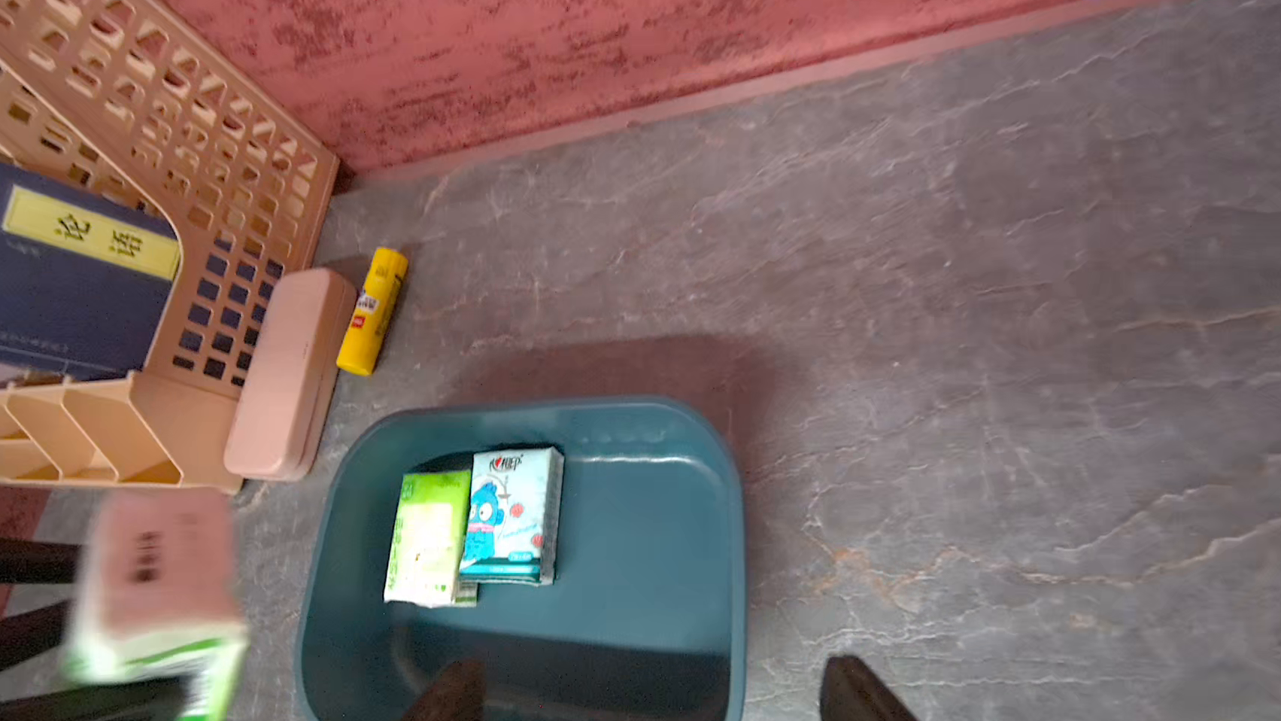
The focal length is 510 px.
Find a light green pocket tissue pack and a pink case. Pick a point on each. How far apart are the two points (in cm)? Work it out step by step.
Light green pocket tissue pack: at (155, 622), depth ≈ 12.4 cm
Pink case: at (280, 415), depth ≈ 38.9 cm
Offset in the image plane ≈ 16.5 cm
Depth offset = 38.9 - 12.4 = 26.5 cm
Straight-line distance = √(offset in the image plane² + depth offset²) = √(16.5² + 26.5²) = 31.2 cm
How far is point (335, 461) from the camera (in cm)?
39.7
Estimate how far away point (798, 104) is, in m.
0.350
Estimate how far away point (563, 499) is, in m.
0.317
